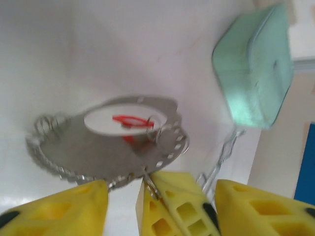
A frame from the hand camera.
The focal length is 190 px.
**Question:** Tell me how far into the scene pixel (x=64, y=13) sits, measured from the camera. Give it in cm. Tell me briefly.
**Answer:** From where the picture was taken, pixel (x=64, y=13) is about 22.3 cm away.

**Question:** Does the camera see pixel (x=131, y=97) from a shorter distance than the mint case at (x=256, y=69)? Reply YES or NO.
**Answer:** YES

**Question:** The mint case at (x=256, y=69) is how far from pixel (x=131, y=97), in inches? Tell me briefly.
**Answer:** The straight-line distance between pixel (x=131, y=97) and the mint case at (x=256, y=69) is 10.8 in.

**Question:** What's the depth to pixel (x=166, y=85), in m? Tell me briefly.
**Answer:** From the lens, pixel (x=166, y=85) is about 0.351 m away.

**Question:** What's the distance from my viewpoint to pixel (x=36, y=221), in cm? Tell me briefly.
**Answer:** Relative to the camera, pixel (x=36, y=221) sits at a depth of 6.0 cm.

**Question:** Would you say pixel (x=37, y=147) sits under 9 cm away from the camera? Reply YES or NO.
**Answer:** NO

